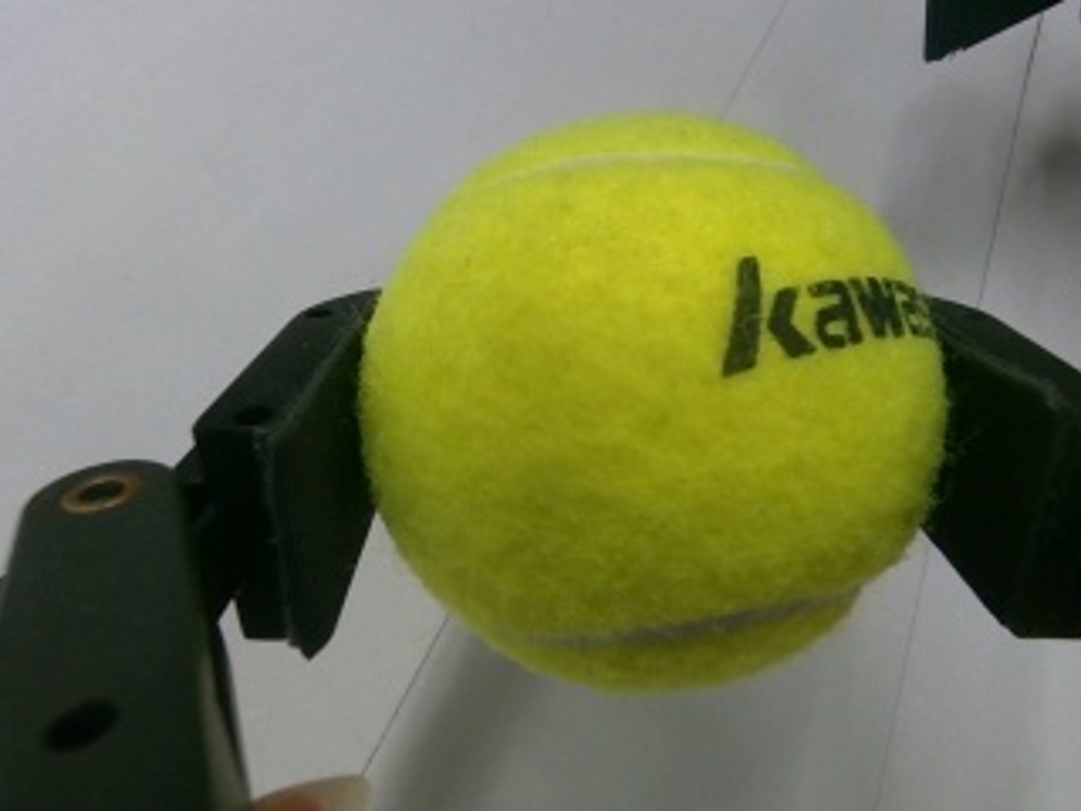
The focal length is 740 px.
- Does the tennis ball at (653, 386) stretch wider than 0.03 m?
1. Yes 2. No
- 1.
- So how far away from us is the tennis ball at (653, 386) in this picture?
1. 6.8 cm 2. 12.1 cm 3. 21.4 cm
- 1.
